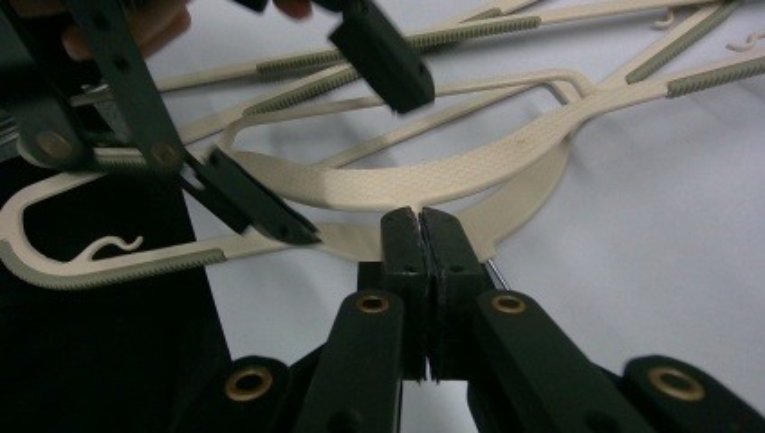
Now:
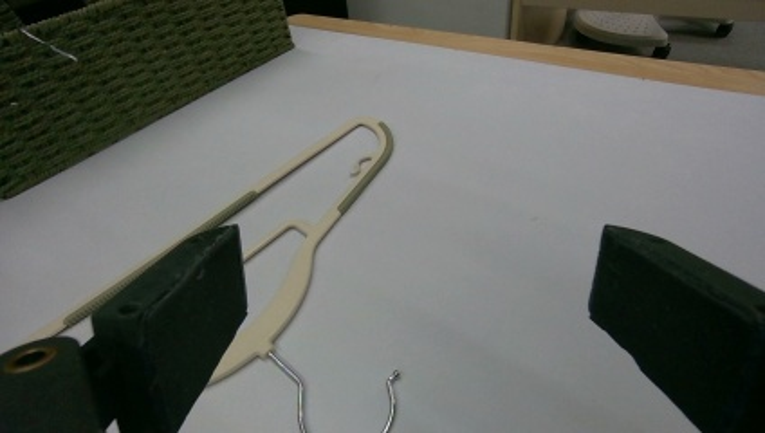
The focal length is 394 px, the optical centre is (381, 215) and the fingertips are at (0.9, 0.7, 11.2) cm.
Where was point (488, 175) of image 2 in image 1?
out of view
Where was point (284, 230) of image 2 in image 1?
[536, 83]
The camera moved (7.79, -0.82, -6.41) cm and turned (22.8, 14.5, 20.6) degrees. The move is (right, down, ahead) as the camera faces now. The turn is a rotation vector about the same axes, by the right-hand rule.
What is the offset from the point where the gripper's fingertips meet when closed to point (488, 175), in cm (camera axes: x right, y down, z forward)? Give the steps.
In image 1: out of view, so can't triangulate
Depth ≈ 29.5 cm
Right of the camera = (x − centre x) × depth ÷ focal length = (488 − 381) × 29.5 ÷ 394 = 8.0 cm
Down from the camera = (y − centre y) × depth ÷ focal length = (175 − 215) × 29.5 ÷ 394 = -3.0 cm
Offset = (right, down, depth) − fingertips = (8.0, -3.0, 29.5) − (0.9, 0.7, 11.2) = (7.1, -3.7, 18.3) cm
Between the fingers? no
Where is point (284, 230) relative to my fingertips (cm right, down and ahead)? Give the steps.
In image 1: (536, 83)
Lens distortion: small
Corrected for the turn = (536, 83) rotated by (-22.8, -14.5, -20.6) degrees = (401, 221)
Shift in x = 401 − 284 = 117 px
Pixels from centre = 401 − 381 = 20 px
Depth = (focal length × move right − pixels from centre × move ahead) ÷ shift = (394 × 7.79 − 20 × (-6.41)) ÷ 117 = (3069.26 − (-128.2)) ÷ 117 = 3197.46 ÷ 117 = 27.3 cm
Right of the camera = (x − centre x) × depth ÷ focal length = (284 − 381) × 27.3 ÷ 394 = -6.7 cm
Down from the camera = (y − centre y) × depth ÷ focal length = (230 − 215) × 27.3 ÷ 394 = 1.0 cm
Offset = (right, down, depth) − fingertips = (-6.7, 1.0, 27.3) − (0.9, 0.7, 11.2) = (-7.6, 0.3, 16.1) cm
Between the fingers? no
